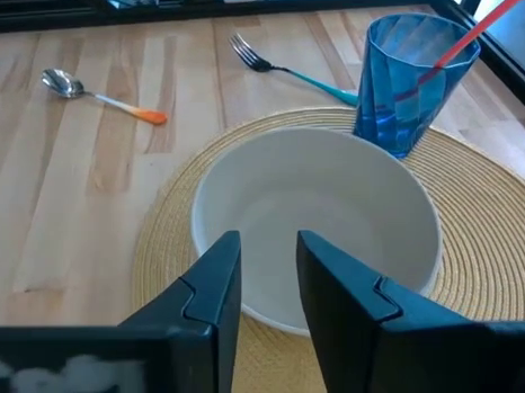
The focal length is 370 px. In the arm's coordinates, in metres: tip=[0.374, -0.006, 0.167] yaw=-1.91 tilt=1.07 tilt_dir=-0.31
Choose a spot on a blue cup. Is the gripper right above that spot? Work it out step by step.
Blue cup: at (405, 89)
Going straight down, the gripper lands at: (273, 389)
Offset right in the image ≈ 0.119 m
Offset up in the image ≈ 0.200 m
Image right, in the arm's axes = (cos(yaw), sin(yaw)) = (cos(-1.91), sin(-1.91)) = (-0.333, -0.943)
Image up, in the arm's axes = (-sin(yaw), cos(yaw)) = (0.943, -0.333)
Move = offset right · image right + offset up · image up = 0.119 · (-0.333, -0.943) + 0.200 · (0.943, -0.333) = (0.149, -0.179) m
New position = tip + move = (0.374, -0.006) + (0.149, -0.179) = (0.523, -0.185) m
Distance to move = √(0.149² + (-0.179)²) = 0.233 m
Lined up (within 0.02 m)? 0.233 ≥ 0.02, so no
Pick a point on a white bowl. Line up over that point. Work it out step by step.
White bowl: at (307, 178)
Going straight down, the gripper lands at: (273, 389)
Offset right in the image ≈ 0.039 m
Offset up in the image ≈ 0.162 m
Image right, in the arm's axes = (cos(yaw), sin(yaw)) = (cos(-1.91), sin(-1.91)) = (-0.333, -0.943)
Image up, in the arm's axes = (-sin(yaw), cos(yaw)) = (0.943, -0.333)
Move = offset right · image right + offset up · image up = 0.039 · (-0.333, -0.943) + 0.162 · (0.943, -0.333) = (0.140, -0.091) m
New position = tip + move = (0.374, -0.006) + (0.140, -0.091) = (0.514, -0.097) m
Distance to move = √(0.140² + (-0.091)²) = 0.167 m
Lined up before the move (within 0.02 m)? 0.167 ≥ 0.02, so no
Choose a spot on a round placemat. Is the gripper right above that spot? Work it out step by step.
Round placemat: at (519, 274)
Going straight down, the gripper lands at: (273, 389)
Offset right in the image ≈ 0.201 m
Offset up in the image ≈ 0.079 m
Image right, in the arm's axes = (cos(yaw), sin(yaw)) = (cos(-1.91), sin(-1.91)) = (-0.333, -0.943)
Image up, in the arm's axes = (-sin(yaw), cos(yaw)) = (0.943, -0.333)
Move = offset right · image right + offset up · image up = 0.201 · (-0.333, -0.943) + 0.079 · (0.943, -0.333) = (0.008, -0.216) m
New position = tip + move = (0.374, -0.006) + (0.008, -0.216) = (0.382, -0.222) m
Distance to move = √(0.008² + (-0.216)²) = 0.216 m
Lined up (within 0.02 m)? 0.216 ≥ 0.02, so no
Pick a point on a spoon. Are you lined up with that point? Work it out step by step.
Spoon: at (56, 78)
Going straight down, the gripper lands at: (273, 389)
Offset right in the image ≈ -0.237 m
Offset up in the image ≈ 0.324 m
Image right, in the arm's axes = (cos(yaw), sin(yaw)) = (cos(-1.91), sin(-1.91)) = (-0.333, -0.943)
Image up, in the arm's axes = (-sin(yaw), cos(yaw)) = (0.943, -0.333)
Move = offset right · image right + offset up · image up = -0.237 · (-0.333, -0.943) + 0.324 · (0.943, -0.333) = (0.384, 0.116) m
New position = tip + move = (0.374, -0.006) + (0.384, 0.116) = (0.758, 0.110) m
Distance to move = √(0.384² + 0.116²) = 0.401 m
Lined up (within 0.02 m)? 0.401 ≥ 0.02, so no
